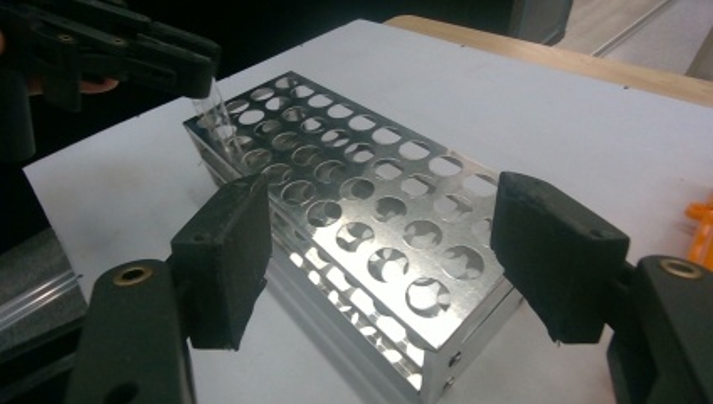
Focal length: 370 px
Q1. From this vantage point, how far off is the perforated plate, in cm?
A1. 19.4 cm

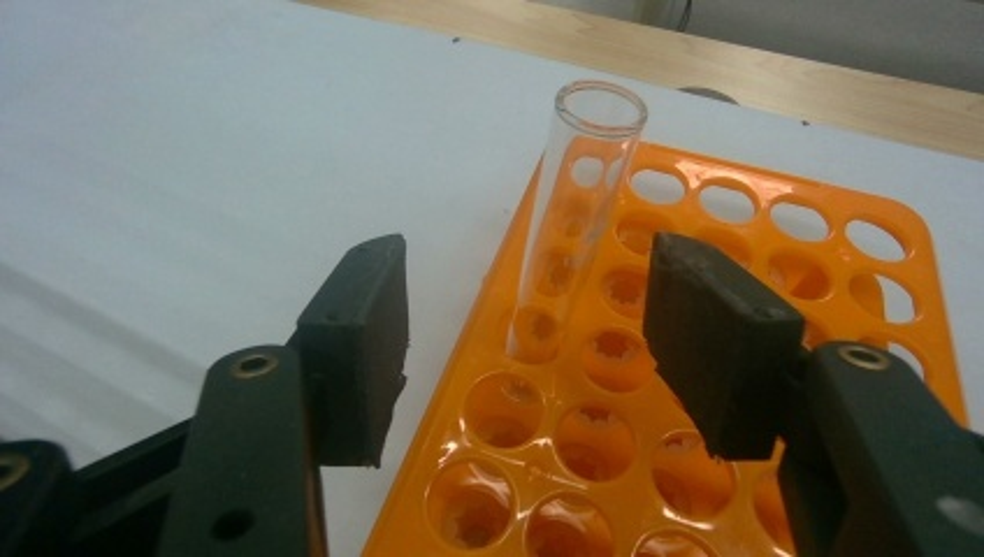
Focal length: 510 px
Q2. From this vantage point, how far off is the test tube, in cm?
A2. 8.6 cm

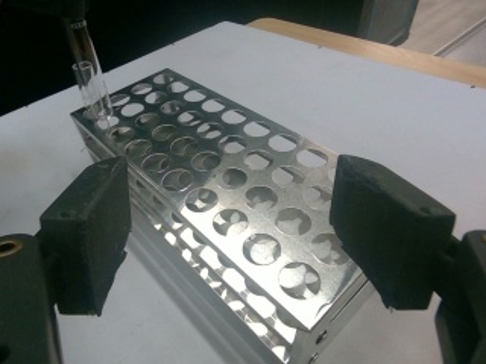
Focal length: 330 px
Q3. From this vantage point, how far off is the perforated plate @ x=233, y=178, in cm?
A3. 19.8 cm

